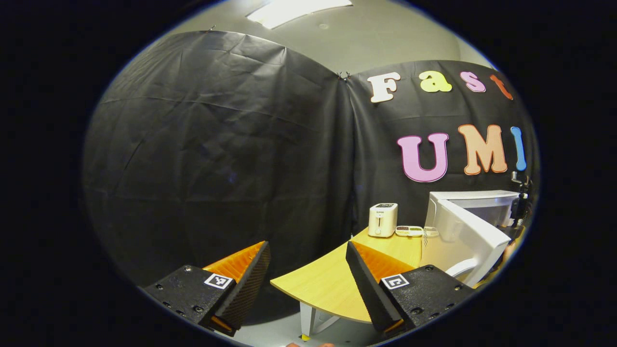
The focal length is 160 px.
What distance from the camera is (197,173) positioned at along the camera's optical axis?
35.2cm

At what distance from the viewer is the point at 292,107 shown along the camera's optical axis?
2.073 ft

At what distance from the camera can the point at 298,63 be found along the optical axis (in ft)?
2.287

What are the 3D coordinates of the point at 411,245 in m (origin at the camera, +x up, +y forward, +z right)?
(-0.313, 0.453, 0.412)

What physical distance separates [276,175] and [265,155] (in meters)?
0.090

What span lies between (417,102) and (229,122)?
1.006 meters

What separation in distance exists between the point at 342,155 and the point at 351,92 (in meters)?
0.680

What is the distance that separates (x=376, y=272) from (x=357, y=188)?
0.903 meters

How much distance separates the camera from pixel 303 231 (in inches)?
23.93

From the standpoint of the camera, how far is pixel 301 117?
2.179ft

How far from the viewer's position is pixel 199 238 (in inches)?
13.04

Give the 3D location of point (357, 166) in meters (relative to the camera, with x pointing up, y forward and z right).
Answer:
(0.064, 0.952, 0.315)

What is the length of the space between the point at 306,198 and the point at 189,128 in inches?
20.81

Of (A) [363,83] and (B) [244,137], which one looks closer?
(B) [244,137]

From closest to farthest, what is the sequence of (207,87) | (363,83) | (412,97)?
(207,87)
(412,97)
(363,83)

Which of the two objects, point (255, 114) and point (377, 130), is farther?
point (377, 130)

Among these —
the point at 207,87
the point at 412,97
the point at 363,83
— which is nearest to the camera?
the point at 207,87

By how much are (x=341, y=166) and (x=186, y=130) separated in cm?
76.9

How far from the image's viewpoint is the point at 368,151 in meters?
0.938

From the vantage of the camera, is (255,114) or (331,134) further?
(331,134)

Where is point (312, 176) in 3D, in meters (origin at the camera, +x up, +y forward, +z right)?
(-0.002, 0.672, 0.017)

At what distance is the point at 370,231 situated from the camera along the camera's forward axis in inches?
25.46

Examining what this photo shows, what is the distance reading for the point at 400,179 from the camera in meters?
0.781
